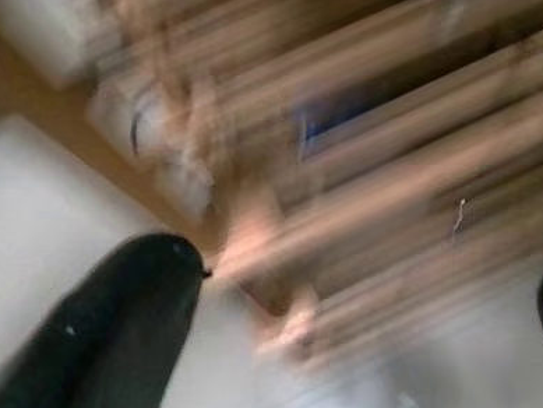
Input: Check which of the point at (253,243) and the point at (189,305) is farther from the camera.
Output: the point at (253,243)
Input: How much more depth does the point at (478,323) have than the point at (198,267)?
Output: 52.6 centimeters
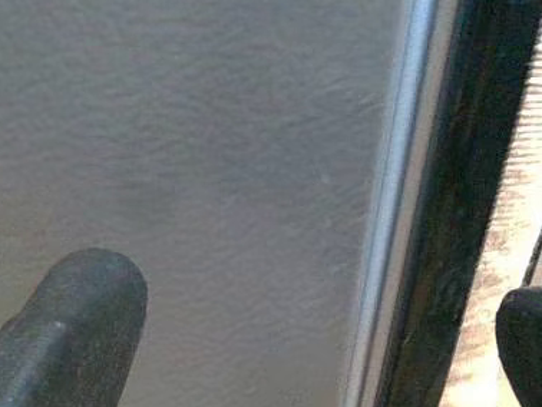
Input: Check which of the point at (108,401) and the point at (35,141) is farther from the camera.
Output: the point at (35,141)
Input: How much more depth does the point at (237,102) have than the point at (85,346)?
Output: 5.9 centimeters
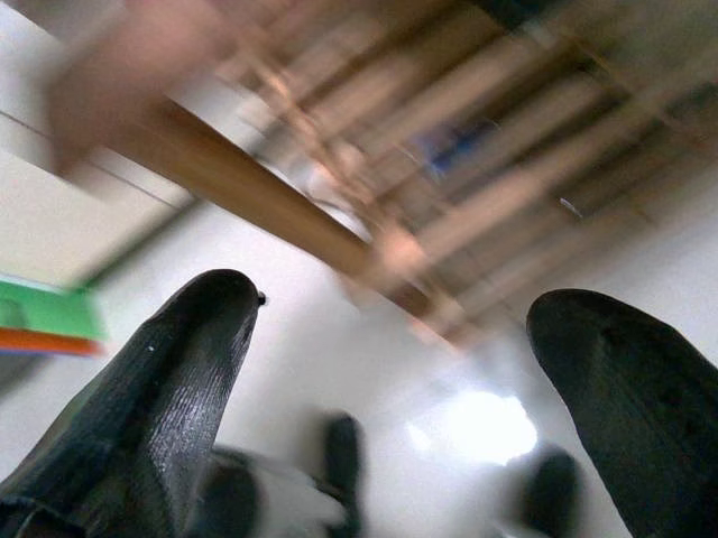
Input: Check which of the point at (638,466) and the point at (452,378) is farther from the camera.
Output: the point at (452,378)
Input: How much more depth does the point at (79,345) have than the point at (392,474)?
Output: 27.8 centimeters
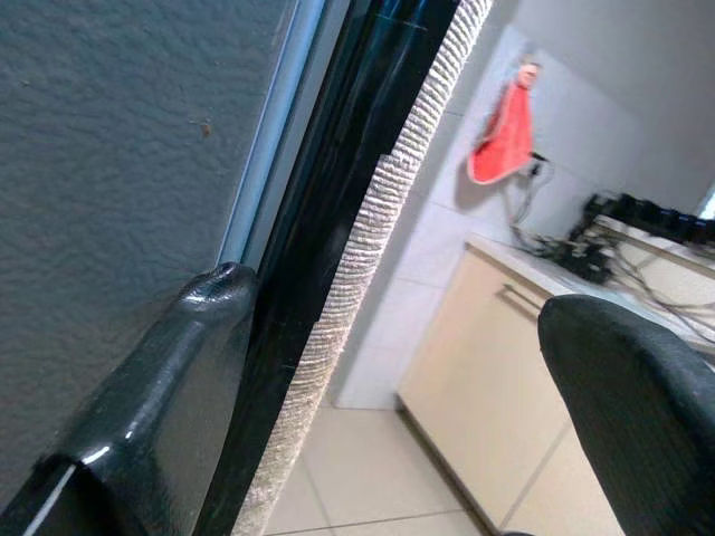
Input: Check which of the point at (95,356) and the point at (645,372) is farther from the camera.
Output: the point at (95,356)
